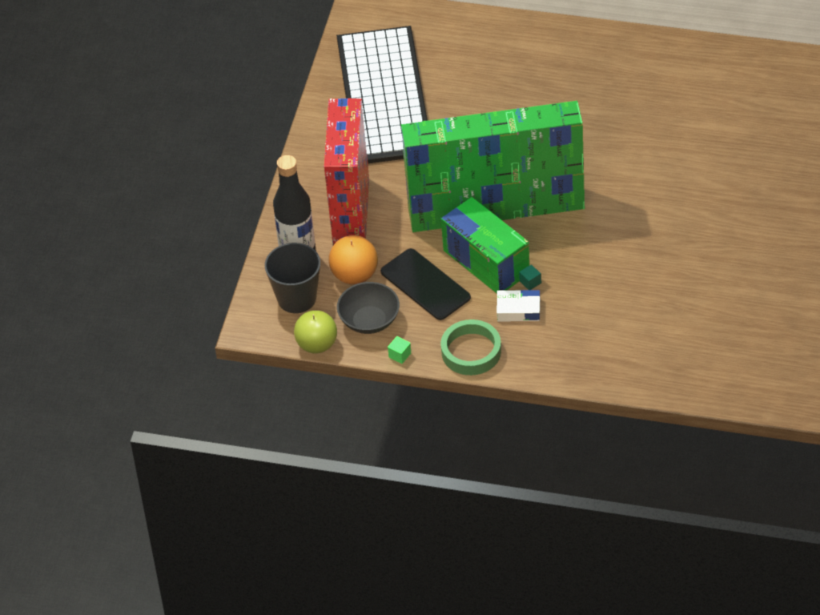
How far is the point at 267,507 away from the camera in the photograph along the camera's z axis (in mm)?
4934

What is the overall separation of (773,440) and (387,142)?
3.212 ft

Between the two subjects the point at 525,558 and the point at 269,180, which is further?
the point at 269,180

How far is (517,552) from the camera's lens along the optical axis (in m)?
4.88

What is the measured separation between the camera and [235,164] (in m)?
6.49

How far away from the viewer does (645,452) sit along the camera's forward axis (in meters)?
5.97

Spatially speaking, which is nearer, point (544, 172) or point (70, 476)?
point (544, 172)

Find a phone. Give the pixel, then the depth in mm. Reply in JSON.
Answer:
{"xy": [425, 283], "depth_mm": 5318}

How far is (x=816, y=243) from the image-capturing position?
5.34 metres

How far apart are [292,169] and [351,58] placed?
503mm

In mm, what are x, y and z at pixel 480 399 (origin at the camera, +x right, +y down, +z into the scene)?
(130, 170, 6071)

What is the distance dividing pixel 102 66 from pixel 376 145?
1.32 meters

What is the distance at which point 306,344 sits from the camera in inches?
205.17

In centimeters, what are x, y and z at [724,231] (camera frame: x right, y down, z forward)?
(51.1, -12.3, 536.5)

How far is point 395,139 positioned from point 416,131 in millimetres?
254

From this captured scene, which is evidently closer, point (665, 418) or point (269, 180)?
point (665, 418)

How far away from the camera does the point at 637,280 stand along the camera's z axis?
530.8 cm

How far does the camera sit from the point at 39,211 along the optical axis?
6438mm
